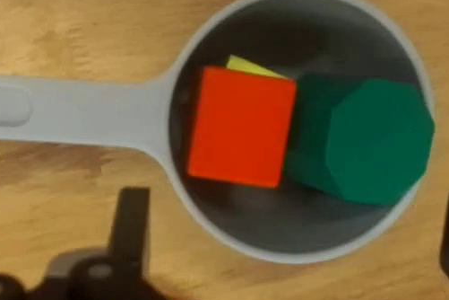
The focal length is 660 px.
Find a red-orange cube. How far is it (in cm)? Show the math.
Position in the image: (238, 138)
Opposite edges: (231, 181), (250, 74)
Apparent size = sqrt((250 - 231)^2 + (181 - 74)^2) = 109 px
Real size ≈ 3.3 cm
Depth = focal length * real size / apparent size = 660 * 3.3 / 109 = 20.0 cm
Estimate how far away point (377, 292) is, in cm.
27.5
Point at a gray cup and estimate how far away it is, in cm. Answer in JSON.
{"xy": [302, 29], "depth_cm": 23.9}
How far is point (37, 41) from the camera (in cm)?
25.0
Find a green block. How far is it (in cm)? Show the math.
Position in the image: (362, 129)
Opposite edges: (291, 128), (430, 151)
Apparent size = sqrt((430 - 291)^2 + (151 - 128)^2) = 141 px
Real size ≈ 4.1 cm
Depth = focal length * real size / apparent size = 660 * 4.1 / 141 = 19.2 cm
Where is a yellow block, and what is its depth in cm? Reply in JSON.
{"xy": [238, 65], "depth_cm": 20.7}
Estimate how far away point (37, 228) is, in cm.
25.7
